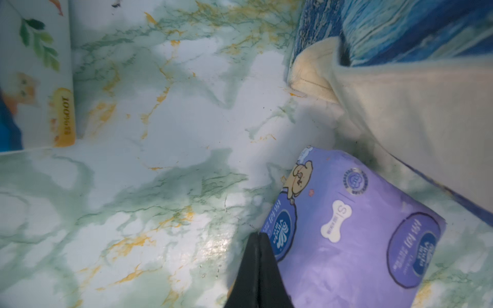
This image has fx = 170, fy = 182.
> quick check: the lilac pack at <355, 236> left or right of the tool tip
right
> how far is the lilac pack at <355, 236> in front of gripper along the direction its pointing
0.6 cm
